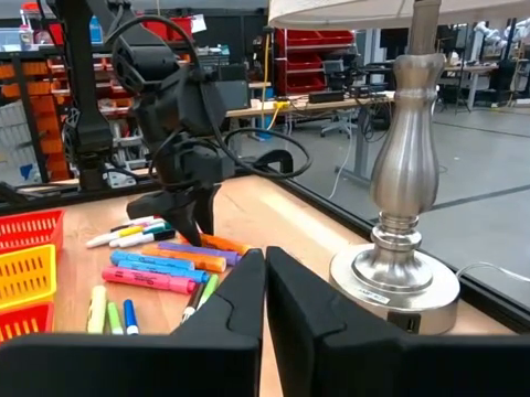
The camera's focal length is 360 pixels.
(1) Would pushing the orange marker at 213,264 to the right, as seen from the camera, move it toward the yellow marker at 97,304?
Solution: No.
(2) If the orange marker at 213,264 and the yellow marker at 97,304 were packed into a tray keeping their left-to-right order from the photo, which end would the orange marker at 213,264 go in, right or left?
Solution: Right.
